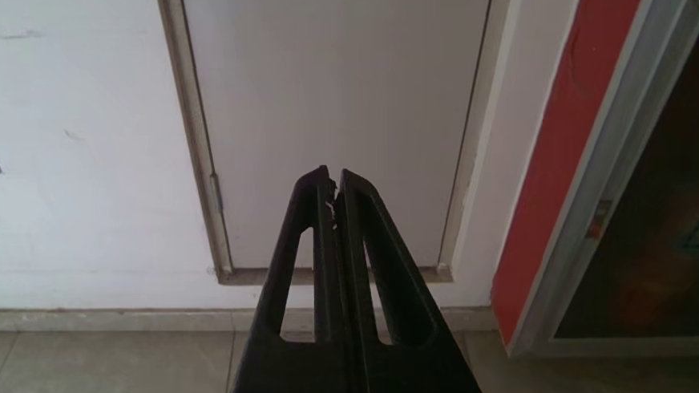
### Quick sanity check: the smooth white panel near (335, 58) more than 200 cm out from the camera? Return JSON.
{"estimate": false}

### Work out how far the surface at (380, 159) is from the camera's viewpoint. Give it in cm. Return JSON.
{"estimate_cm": 107.5}

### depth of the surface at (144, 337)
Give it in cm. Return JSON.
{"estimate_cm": 133.2}

